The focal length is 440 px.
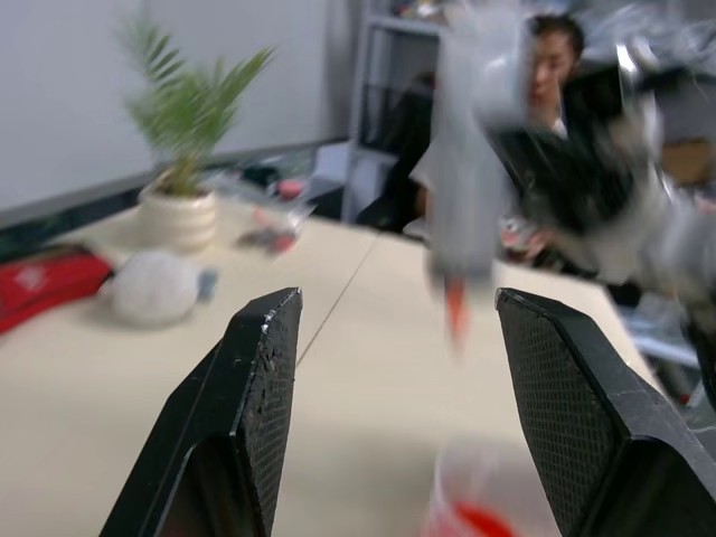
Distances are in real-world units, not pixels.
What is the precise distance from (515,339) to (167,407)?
0.069 meters

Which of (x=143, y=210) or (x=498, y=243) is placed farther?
(x=143, y=210)

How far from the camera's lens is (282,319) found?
86mm

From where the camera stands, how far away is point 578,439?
67 millimetres

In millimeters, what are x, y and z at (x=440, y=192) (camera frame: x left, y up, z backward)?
(-41, 38, -220)

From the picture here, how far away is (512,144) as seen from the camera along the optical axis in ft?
0.658

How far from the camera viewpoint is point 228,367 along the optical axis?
67mm

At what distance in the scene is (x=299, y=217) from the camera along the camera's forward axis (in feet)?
2.394

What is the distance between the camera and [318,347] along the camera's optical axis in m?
0.455

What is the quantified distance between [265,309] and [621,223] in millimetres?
226

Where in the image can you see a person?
[554,55]

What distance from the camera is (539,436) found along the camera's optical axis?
80mm

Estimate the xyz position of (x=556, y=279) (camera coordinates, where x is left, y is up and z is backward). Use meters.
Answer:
(-0.329, -0.016, -0.728)

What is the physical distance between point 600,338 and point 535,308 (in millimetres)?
15

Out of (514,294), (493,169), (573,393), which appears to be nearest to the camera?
(573,393)

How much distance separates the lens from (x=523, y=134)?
0.650 ft

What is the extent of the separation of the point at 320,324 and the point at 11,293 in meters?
0.304
